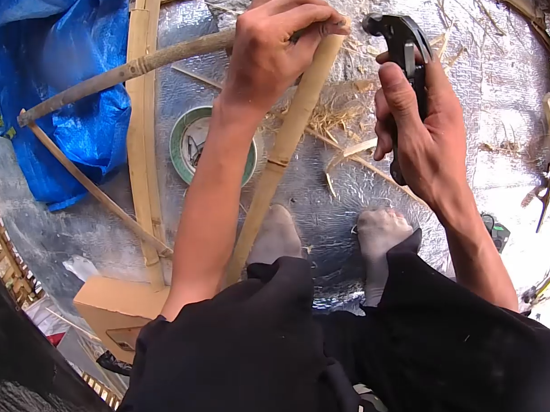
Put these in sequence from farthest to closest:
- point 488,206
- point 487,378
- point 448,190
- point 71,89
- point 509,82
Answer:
1. point 488,206
2. point 509,82
3. point 71,89
4. point 448,190
5. point 487,378

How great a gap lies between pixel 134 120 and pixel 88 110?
77 millimetres

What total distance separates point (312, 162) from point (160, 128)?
24.5 cm

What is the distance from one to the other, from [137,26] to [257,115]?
9.73 inches

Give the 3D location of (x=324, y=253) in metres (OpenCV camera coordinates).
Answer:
(0.085, 0.083, 0.472)

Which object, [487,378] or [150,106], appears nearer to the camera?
[487,378]

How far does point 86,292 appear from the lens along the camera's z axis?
0.522m

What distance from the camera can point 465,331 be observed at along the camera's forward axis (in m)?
0.173

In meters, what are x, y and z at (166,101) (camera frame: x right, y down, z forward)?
(-0.166, -0.156, 0.376)

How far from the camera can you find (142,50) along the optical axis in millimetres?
319

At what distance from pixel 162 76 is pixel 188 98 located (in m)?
0.057

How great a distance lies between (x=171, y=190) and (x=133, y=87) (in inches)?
7.28

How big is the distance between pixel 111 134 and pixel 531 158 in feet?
2.342

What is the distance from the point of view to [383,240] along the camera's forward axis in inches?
16.63

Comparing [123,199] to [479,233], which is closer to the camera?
[479,233]

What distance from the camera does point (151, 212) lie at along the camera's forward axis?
1.491 feet

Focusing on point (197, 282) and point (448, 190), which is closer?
point (448, 190)

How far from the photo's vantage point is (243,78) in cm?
21.8

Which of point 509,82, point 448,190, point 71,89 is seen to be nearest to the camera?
point 448,190

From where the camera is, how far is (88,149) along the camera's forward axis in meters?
0.321

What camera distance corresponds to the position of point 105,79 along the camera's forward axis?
0.266 m

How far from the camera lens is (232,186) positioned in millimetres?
292

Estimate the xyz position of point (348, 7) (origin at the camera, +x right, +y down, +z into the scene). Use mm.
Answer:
(73, -204, 224)
